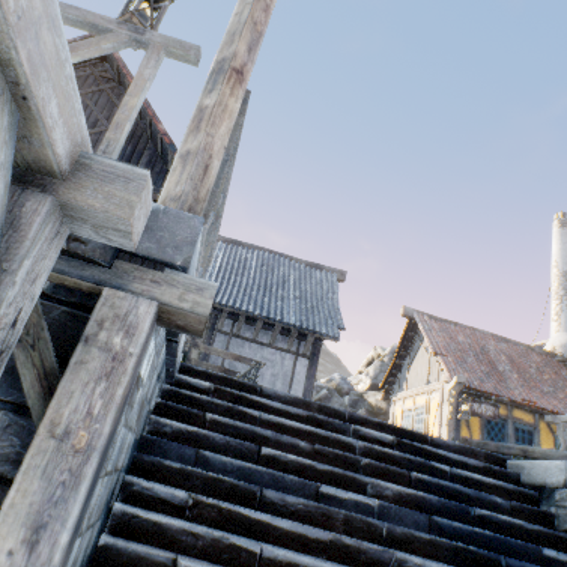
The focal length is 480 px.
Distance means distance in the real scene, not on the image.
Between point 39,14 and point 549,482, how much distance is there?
6.61 m

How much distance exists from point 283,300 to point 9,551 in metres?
12.8

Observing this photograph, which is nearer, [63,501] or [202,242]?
[63,501]

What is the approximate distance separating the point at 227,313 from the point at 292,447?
887 centimetres

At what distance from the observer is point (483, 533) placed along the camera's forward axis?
502cm

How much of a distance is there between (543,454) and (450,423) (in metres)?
8.66

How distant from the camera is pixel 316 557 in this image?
13.6ft

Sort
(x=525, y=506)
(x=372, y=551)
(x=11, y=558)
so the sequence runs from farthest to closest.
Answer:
(x=525, y=506) > (x=372, y=551) > (x=11, y=558)

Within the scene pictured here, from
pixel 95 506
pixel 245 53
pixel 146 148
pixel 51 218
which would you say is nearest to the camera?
pixel 51 218

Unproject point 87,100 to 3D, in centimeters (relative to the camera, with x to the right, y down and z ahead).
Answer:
(-393, -368, 901)

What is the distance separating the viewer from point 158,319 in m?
2.38

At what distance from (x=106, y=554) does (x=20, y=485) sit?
1958 mm

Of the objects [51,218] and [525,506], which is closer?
[51,218]

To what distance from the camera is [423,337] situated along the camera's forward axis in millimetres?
17733

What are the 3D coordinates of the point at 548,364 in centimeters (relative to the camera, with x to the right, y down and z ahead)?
(929, 274, 1822)

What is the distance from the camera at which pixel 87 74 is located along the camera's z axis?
920cm

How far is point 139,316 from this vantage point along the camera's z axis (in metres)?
2.17

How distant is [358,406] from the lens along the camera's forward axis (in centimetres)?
2410

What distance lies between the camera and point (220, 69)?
278 centimetres

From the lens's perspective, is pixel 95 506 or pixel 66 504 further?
pixel 95 506

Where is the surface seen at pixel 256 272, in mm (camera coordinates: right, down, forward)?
(-923, -413, 15337)

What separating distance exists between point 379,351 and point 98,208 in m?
25.9

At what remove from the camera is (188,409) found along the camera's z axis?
17.1 ft
